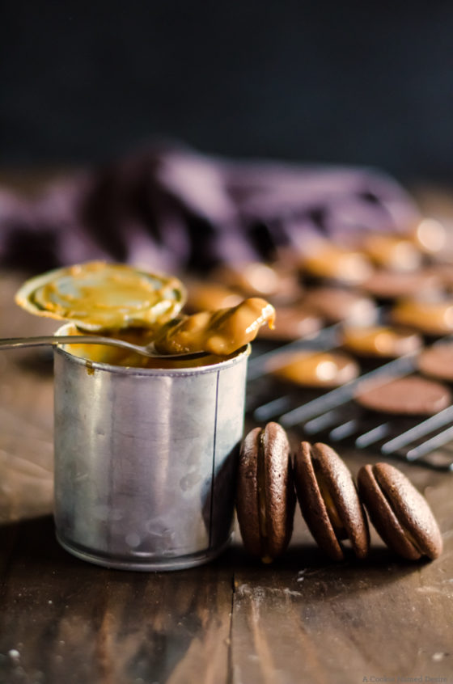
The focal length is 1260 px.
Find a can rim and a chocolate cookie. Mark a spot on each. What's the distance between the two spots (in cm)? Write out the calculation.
Can rim: at (149, 371), depth: about 47.7 cm
Chocolate cookie: at (265, 492), depth: about 49.0 cm
Offset across the image: about 6.5 cm
Depth offset = 49.0 - 47.7 = 1.3 cm
Total distance = sqrt(offset across the image^2 + depth offset^2) = sqrt(6.5^2 + 1.3^2) = 6.6 cm
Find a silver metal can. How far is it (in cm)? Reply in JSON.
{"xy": [146, 460], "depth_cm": 48.7}
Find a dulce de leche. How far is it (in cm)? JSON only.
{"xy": [217, 329], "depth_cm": 49.6}
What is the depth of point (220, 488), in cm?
50.3
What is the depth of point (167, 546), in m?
0.497
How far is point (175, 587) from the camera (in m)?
0.489
